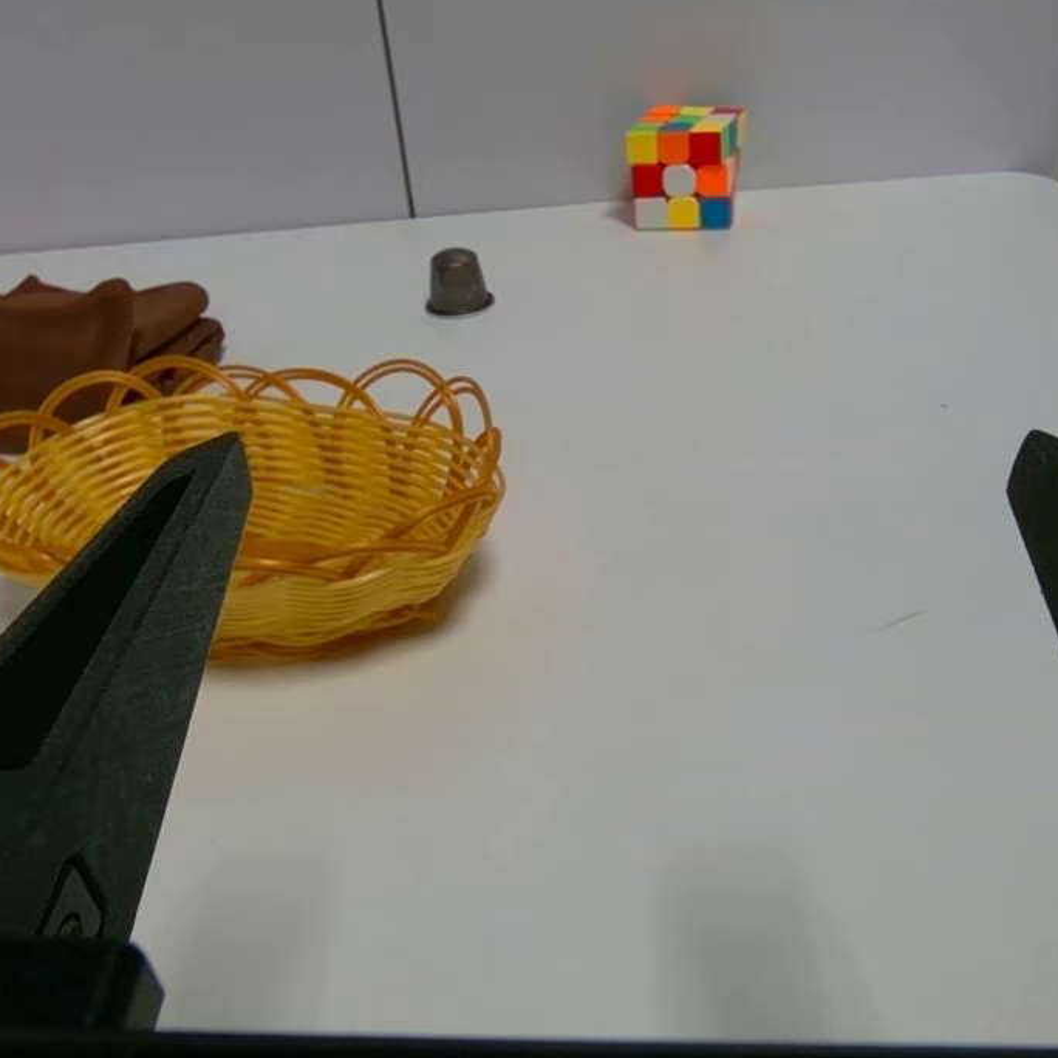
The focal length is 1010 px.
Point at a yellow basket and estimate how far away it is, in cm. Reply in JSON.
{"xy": [378, 483], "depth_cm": 33.9}
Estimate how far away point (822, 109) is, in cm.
60.2
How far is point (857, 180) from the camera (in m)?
0.617
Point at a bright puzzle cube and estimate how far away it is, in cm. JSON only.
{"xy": [687, 139], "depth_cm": 55.7}
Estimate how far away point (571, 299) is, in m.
0.512
